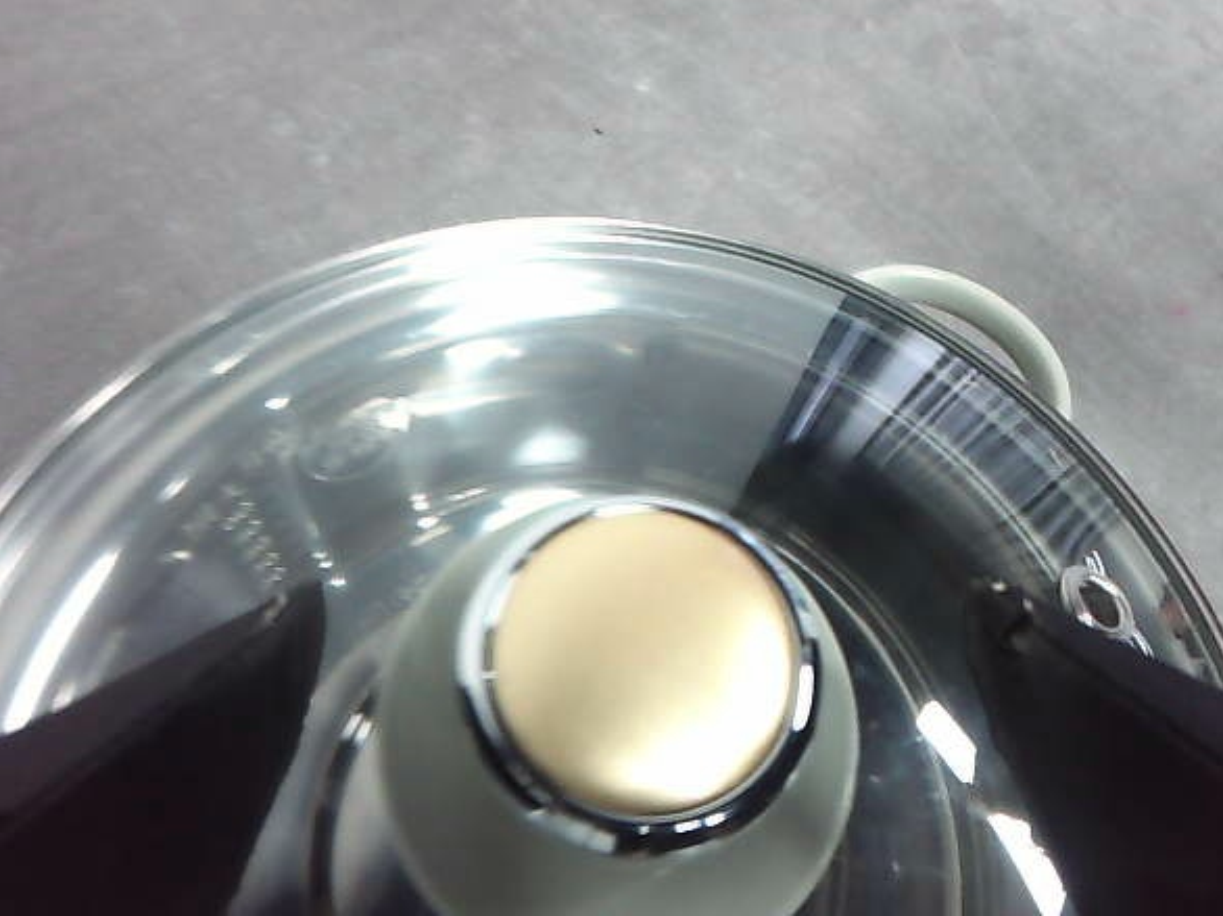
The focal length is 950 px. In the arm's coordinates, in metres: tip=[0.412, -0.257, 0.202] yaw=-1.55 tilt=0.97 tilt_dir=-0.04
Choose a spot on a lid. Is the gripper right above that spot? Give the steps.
Lid: pixel (435, 389)
Where the gripper would land: (647, 607)
Error right in the image ≈ -0.045 m
Error up in the image ≈ 0.083 m
Image right, in the arm's axes = (cos(yaw), sin(yaw)) = (cos(-1.55), sin(-1.55)) = (0.021, -1.000)
Image up, in the arm's axes = (-sin(yaw), cos(yaw)) = (1.000, 0.021)
Move = error right × image right + error up × image up = -0.045 × (0.021, -1.000) + 0.083 × (1.000, 0.021) = (0.082, 0.047) m
Target = tip + move = (0.412, -0.257) + (0.082, 0.047) = (0.494, -0.210) m
Distance to move = √(0.082² + 0.047²) = 0.095 m
Lined up (within 0.02 m)? 0.095 ≥ 0.02, so no
